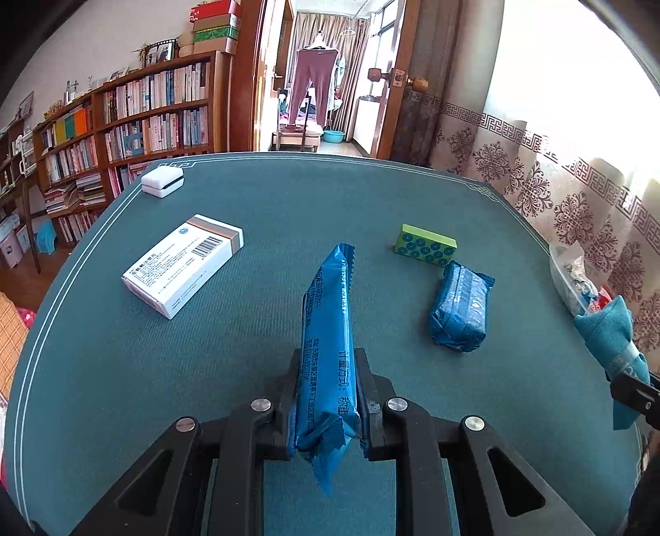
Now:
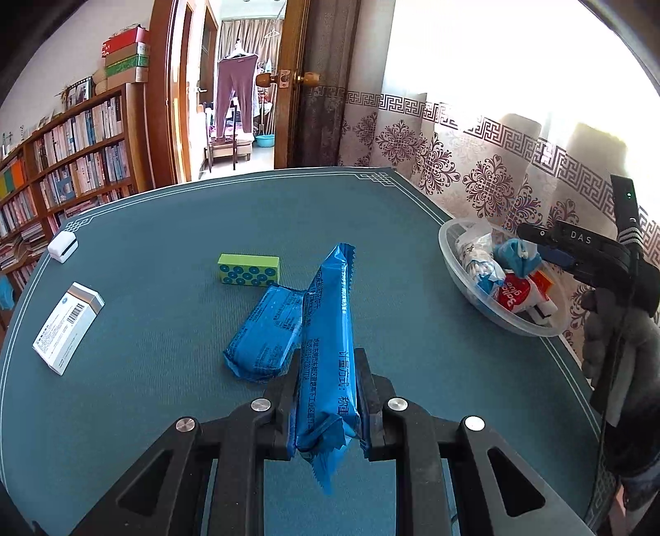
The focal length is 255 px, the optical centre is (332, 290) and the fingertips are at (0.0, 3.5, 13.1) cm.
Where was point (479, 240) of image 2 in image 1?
[575, 261]
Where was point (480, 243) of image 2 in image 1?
[577, 265]
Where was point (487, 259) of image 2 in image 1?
[585, 279]
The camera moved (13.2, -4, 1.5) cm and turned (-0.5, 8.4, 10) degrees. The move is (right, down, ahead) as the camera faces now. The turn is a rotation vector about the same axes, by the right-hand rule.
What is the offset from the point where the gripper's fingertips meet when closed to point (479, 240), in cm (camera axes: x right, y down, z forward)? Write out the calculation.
Same point in image 1: (575, 261)
Lens distortion: too large to triangulate
Estimated depth ≈ 28.4 cm
Right of the camera ≈ 19.0 cm
Down from the camera ≈ -6.4 cm
Offset = (right, down, depth) - fingertips = (19.0, -6.4, 28.4) - (0.0, 3.5, 13.1) = (19.0, -9.9, 15.3) cm
Would closing now pinch that exact spot? no
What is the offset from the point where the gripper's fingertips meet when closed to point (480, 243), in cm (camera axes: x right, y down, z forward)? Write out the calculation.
Same point in image 1: (577, 265)
Lens distortion: too large to triangulate
Estimated depth ≈ 28.0 cm
Right of the camera ≈ 18.8 cm
Down from the camera ≈ -5.9 cm
Offset = (right, down, depth) - fingertips = (18.8, -5.9, 28.0) - (0.0, 3.5, 13.1) = (18.8, -9.4, 14.9) cm
Would closing now pinch that exact spot? no
